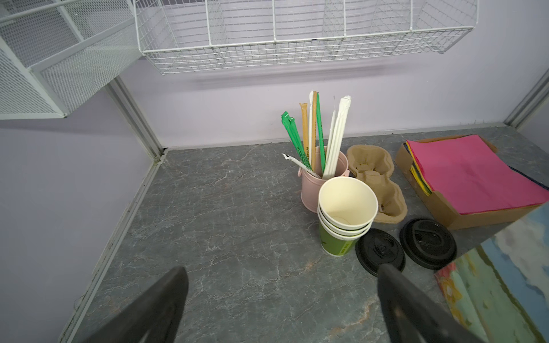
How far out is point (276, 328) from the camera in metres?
0.320

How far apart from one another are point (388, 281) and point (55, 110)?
0.390m

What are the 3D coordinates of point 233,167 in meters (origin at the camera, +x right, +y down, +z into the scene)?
(-0.132, -0.006, 0.571)

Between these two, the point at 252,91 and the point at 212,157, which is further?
the point at 212,157

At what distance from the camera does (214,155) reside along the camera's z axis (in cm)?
60.9

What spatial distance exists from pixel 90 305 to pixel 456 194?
751mm

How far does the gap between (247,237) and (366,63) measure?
51.9 centimetres

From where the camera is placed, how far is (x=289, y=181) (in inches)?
20.55

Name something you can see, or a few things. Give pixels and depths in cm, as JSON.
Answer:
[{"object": "pink pot", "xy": [312, 183], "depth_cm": 39.1}]

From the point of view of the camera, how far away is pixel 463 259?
299 millimetres

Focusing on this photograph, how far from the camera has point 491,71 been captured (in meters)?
0.543

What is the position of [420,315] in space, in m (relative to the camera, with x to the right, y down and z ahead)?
(0.049, 0.047, 0.067)

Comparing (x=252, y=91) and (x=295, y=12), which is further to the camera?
(x=252, y=91)

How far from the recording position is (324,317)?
12.81 inches

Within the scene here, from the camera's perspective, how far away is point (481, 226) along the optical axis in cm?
40.7

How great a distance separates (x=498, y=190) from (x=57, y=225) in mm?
904

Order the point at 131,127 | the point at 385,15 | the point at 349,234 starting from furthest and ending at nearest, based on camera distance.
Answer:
the point at 131,127, the point at 385,15, the point at 349,234

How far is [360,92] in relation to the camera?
57.3cm
